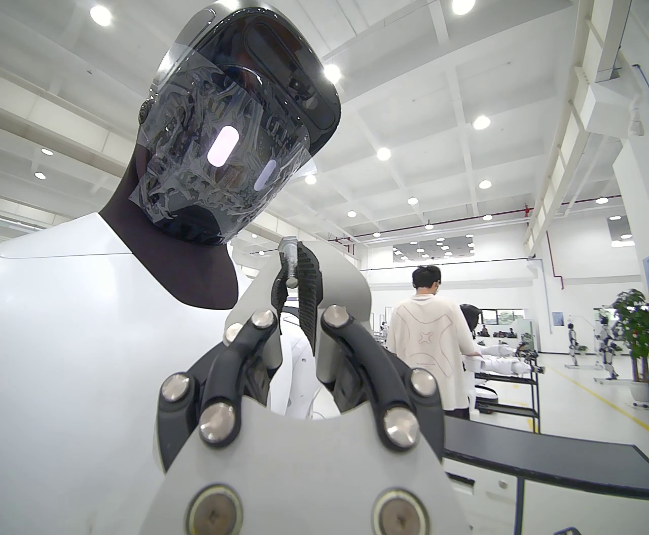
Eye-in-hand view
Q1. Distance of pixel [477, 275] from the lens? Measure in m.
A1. 5.049 metres

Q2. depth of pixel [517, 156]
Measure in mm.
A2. 3701 millimetres

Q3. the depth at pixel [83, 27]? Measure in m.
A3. 2.523 metres

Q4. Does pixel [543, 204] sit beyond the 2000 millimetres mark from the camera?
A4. Yes

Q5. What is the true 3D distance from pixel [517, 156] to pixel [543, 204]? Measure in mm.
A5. 1112 millimetres

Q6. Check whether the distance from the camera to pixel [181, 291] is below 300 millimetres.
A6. Yes

